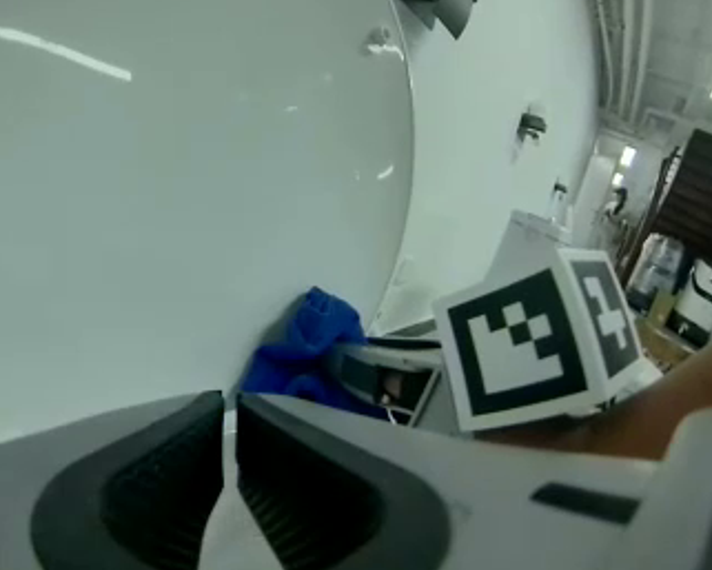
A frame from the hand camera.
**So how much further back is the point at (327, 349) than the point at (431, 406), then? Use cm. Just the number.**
7.4

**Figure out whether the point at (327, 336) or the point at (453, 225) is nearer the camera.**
point at (327, 336)

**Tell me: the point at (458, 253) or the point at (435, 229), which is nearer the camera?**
point at (435, 229)

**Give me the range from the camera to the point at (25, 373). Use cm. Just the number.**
11.5

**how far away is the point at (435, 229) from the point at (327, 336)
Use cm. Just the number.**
102.9

